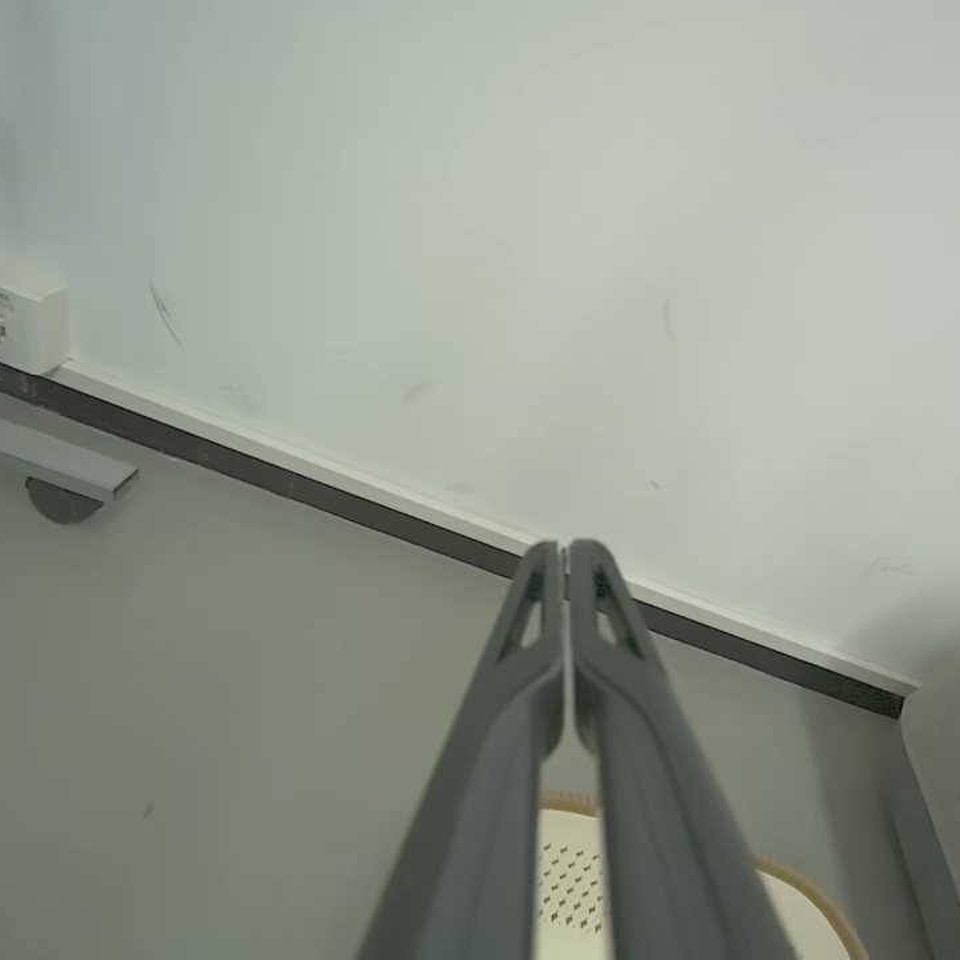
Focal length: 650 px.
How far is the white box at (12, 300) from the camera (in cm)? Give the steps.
True size ≈ 10.8 cm
Opposite edges: (11, 258), (15, 367)
Size in the image = sqrt((15 - 11)^2 + (367 - 258)^2) = 109 px
Depth = focal length * true size / size in the image = 650 * 10.8 / 109 = 64.4 cm
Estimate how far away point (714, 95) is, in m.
0.504
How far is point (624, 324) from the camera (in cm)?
61.5
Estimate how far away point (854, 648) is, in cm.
81.3
